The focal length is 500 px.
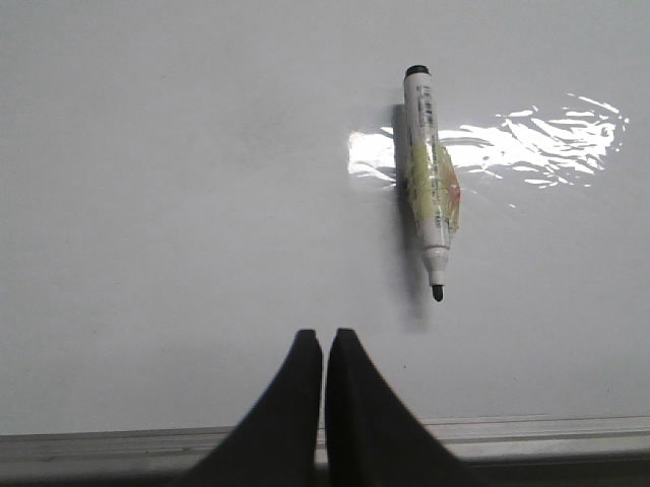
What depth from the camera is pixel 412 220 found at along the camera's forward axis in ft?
0.905

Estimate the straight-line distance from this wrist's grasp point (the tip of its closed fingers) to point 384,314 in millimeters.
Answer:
145

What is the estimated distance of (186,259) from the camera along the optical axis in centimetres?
26.4

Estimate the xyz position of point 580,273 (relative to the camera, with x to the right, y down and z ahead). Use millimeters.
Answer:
(135, 27, 268)

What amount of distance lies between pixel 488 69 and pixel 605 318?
0.158 m

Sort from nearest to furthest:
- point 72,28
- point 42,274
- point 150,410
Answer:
point 150,410 < point 42,274 < point 72,28

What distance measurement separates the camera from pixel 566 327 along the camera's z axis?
0.258 meters

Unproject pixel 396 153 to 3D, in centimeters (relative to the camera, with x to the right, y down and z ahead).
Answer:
(4.1, -4.0, 29.0)

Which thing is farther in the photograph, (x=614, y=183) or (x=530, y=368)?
(x=614, y=183)

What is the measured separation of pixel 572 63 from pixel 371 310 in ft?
0.661

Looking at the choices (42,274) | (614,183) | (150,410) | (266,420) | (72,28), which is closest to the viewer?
(266,420)

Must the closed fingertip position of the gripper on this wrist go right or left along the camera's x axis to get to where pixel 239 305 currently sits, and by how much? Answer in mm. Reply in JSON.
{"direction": "left", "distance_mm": 44}

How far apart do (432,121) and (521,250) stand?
85mm

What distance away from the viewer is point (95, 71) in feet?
0.989

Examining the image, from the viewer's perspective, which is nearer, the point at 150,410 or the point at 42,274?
the point at 150,410

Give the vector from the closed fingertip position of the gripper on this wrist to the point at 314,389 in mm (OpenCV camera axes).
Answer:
(-2, -4, -29)

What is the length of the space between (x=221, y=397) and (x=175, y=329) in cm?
4.1

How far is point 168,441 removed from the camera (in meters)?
0.229

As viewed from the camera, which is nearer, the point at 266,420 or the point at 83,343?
the point at 266,420

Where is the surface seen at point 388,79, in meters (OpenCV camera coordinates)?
(0.038, -0.088, 0.306)

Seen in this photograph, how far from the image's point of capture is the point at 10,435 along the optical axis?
0.231 metres

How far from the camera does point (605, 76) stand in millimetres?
311

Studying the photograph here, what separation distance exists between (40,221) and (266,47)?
0.164 metres

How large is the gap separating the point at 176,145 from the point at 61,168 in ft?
0.206

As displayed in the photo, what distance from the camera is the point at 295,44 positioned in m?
0.313

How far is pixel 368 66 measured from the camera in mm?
309

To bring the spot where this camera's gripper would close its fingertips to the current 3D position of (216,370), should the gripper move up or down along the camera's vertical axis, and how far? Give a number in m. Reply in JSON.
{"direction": "down", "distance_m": 0.039}
